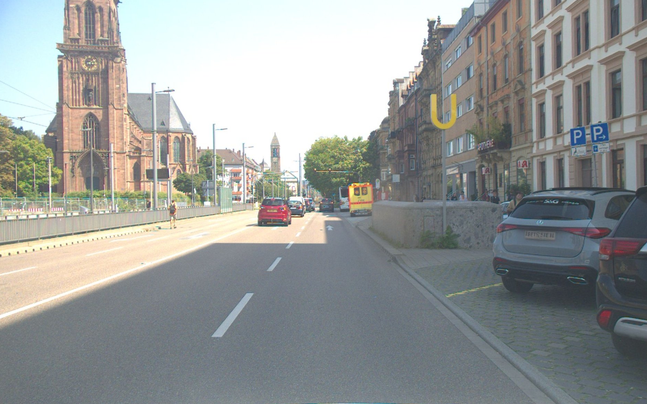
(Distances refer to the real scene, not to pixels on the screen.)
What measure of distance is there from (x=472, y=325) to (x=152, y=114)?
33140mm

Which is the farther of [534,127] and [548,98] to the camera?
[534,127]

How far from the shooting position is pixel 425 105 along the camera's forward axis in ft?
230

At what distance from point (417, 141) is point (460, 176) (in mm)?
24380

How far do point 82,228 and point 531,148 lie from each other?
27.2m

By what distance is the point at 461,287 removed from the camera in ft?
31.8

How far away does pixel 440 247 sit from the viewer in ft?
55.1

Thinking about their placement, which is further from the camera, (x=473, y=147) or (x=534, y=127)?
(x=473, y=147)

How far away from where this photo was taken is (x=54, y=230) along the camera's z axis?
73.5 ft

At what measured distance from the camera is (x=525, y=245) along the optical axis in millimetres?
8227

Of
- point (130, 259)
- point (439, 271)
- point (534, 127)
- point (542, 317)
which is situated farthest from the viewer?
point (534, 127)

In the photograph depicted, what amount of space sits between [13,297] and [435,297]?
6.68 meters

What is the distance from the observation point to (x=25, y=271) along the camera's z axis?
13.0 metres

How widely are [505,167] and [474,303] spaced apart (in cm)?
3550

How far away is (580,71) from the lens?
1119 inches

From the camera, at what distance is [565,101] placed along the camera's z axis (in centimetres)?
3104

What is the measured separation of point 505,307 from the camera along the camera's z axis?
25.8ft

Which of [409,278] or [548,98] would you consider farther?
[548,98]

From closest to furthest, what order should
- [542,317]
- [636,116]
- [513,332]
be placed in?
[513,332]
[542,317]
[636,116]

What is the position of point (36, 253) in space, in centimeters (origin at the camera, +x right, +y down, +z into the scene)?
(-963, 165, 1885)

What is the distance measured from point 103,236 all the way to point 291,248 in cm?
1222

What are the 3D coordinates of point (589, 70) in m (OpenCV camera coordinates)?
(13.37, -6.28, 27.83)

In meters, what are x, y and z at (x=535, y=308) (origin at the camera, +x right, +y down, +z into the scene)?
(2.98, 1.43, 7.78)
